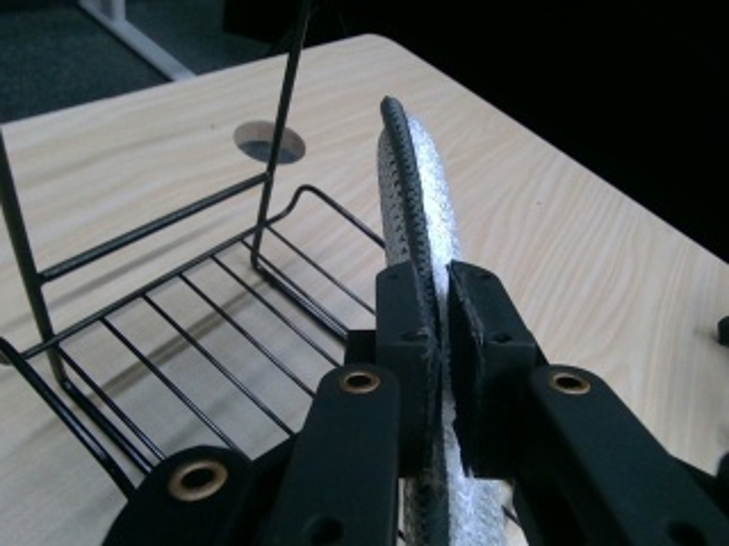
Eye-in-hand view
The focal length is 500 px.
<question>Could you estimate how far the surface at (673, 287) is from the camera?</question>
<answer>38.9 cm.</answer>
<question>Who's closer to the camera, the surface at (632, 283) or the surface at (536, 146)?</question>
<answer>The surface at (632, 283).</answer>
<question>Can you tell if the surface at (208, 344) is more than 50 cm away from the camera?</question>
<answer>Nope.</answer>
